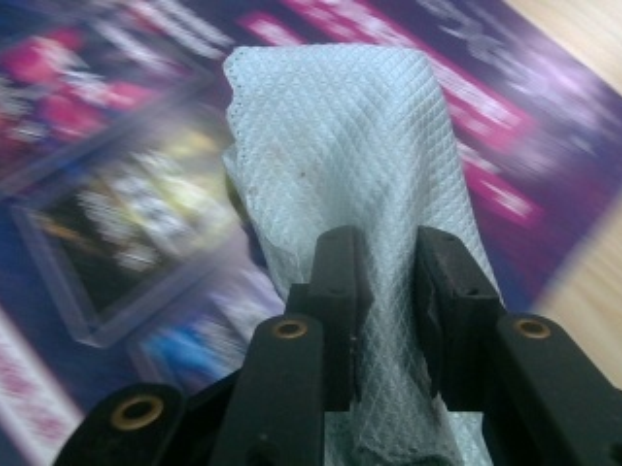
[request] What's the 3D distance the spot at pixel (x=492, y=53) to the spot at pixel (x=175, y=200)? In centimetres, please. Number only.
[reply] 12.7
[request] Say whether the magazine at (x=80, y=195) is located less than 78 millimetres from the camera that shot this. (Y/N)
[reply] N
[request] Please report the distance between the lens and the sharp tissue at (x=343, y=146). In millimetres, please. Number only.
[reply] 97
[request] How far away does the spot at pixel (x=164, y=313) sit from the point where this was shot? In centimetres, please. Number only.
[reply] 10.8
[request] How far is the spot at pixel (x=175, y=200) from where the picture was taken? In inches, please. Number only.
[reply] 4.7
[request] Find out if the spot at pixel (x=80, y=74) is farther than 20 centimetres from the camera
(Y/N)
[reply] N
